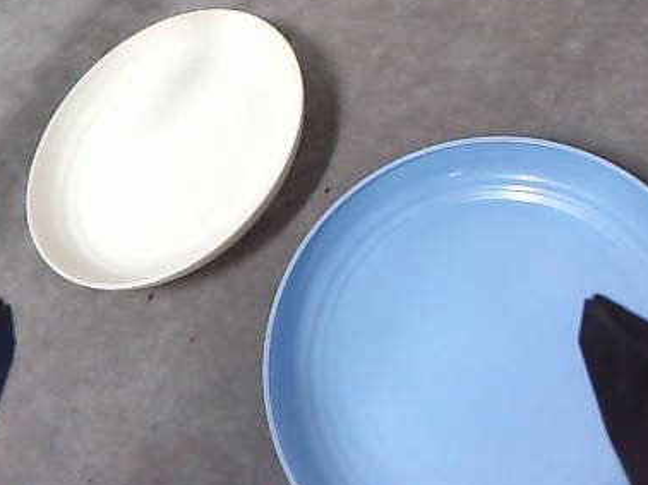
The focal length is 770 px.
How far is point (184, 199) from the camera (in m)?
0.467
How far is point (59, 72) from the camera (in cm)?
60.5
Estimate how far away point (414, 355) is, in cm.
35.8
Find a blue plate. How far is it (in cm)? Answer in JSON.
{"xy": [432, 413], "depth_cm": 34.2}
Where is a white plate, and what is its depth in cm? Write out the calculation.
Location: (167, 148)
Edge pixels: (51, 266), (280, 37)
Size in pixels = √((280 - 51)² + (266 - 37)²) = 324 px
Real size ≈ 19.5 cm
Distance = focal length · real size / size in pixels = 770 · 19.5 / 324 = 46.3 cm
